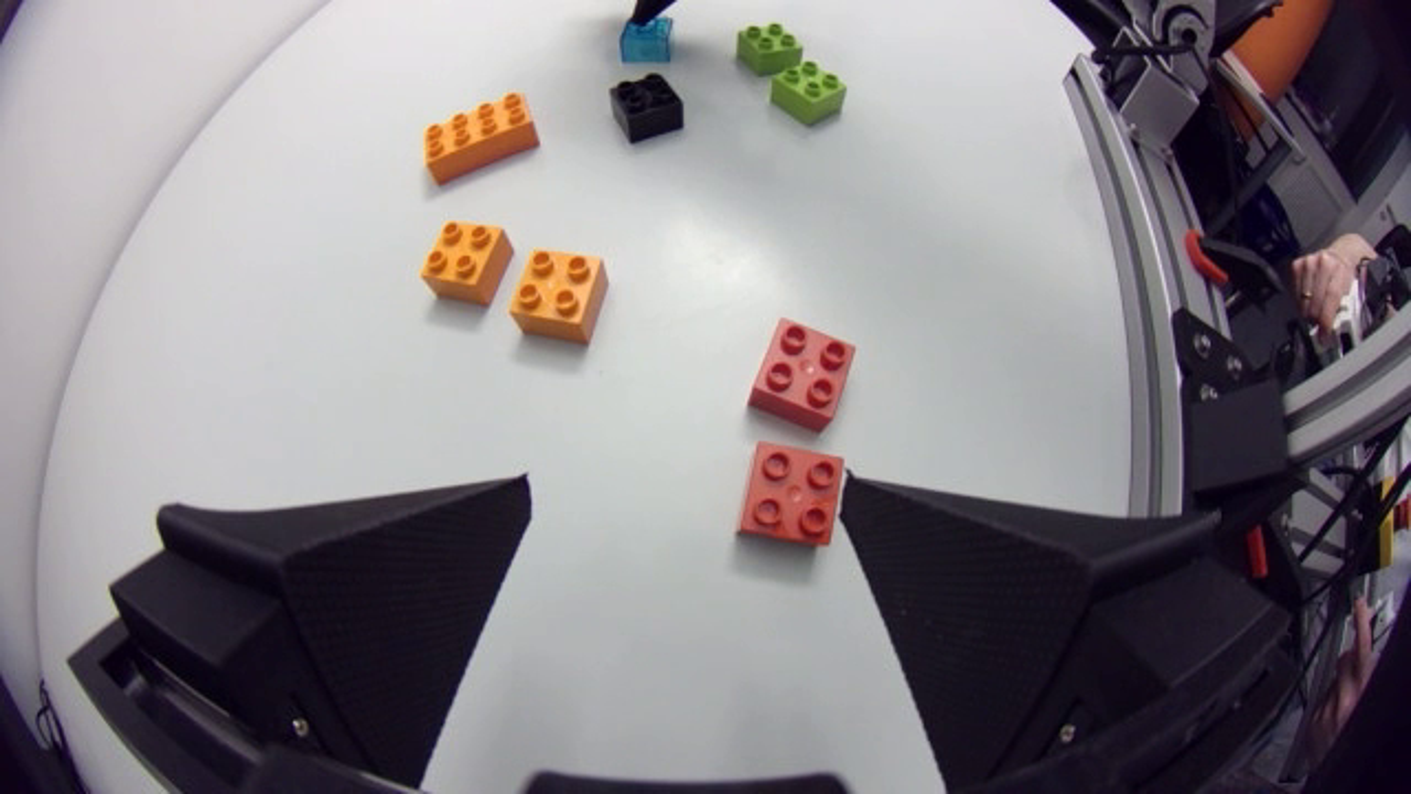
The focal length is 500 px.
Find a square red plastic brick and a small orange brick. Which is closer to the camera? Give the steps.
Square red plastic brick: at (790, 499), depth ~ 16.0 cm
Small orange brick: at (464, 267), depth ~ 20.1 cm
Comparison: 16.0 < 20.1
Answer: square red plastic brick
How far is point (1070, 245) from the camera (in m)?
0.225
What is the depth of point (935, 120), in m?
0.263
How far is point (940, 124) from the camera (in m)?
0.262
